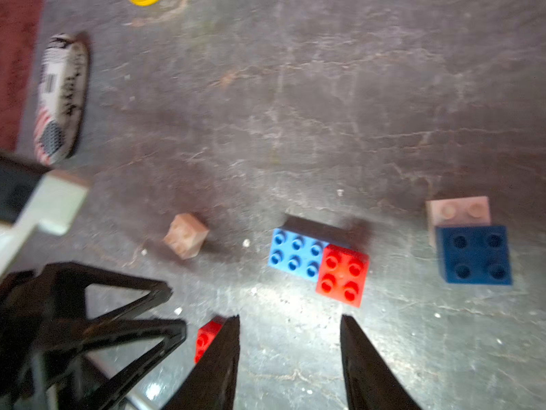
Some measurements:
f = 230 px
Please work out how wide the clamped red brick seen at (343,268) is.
approximately 1.2 inches
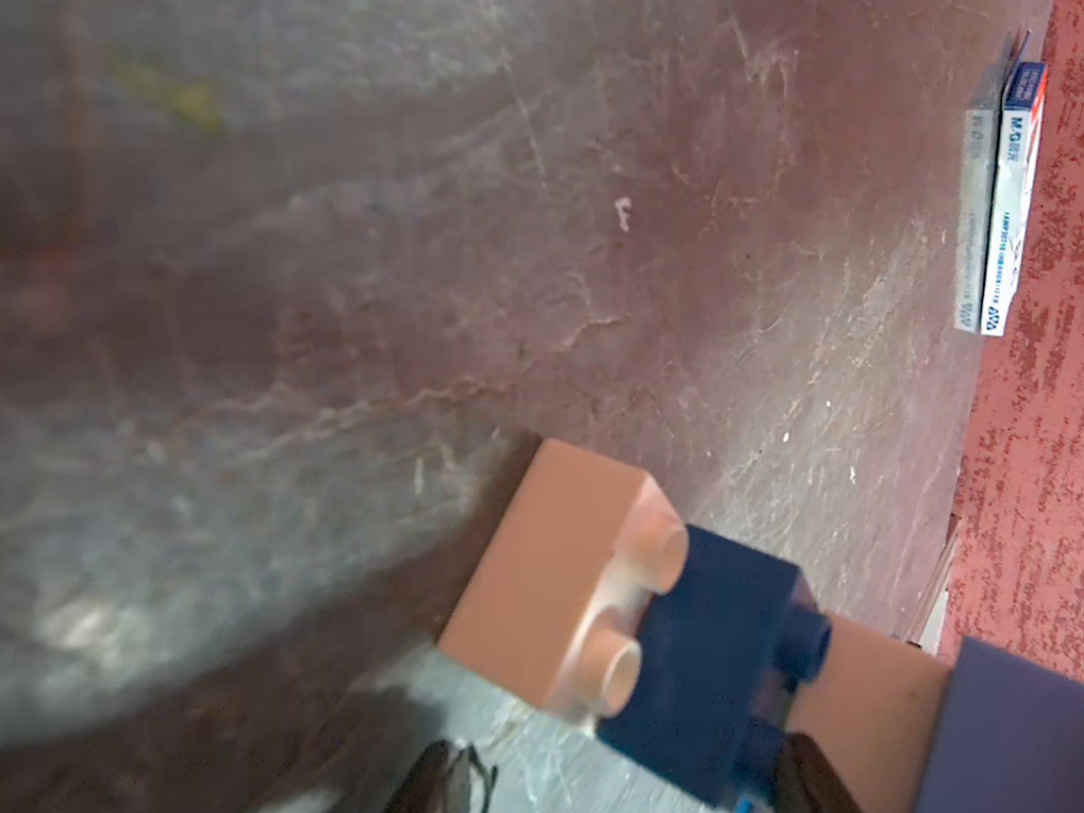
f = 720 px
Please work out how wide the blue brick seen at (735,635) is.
approximately 0.9 inches
